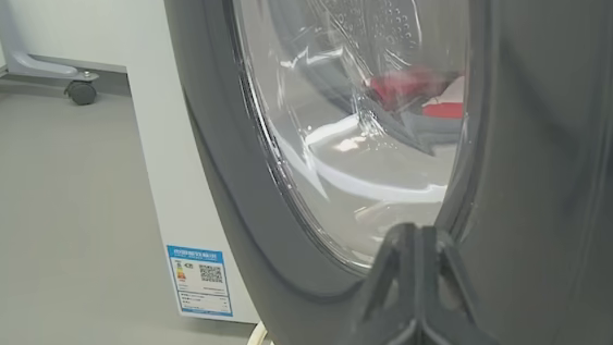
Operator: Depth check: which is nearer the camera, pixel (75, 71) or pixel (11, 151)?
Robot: pixel (11, 151)
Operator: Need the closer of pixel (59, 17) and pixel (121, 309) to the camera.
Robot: pixel (121, 309)
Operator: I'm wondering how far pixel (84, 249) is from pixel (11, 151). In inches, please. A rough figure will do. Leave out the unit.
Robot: 15
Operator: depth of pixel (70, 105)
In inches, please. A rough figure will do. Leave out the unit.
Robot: 52
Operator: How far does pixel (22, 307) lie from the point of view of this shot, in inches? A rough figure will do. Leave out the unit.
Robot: 30
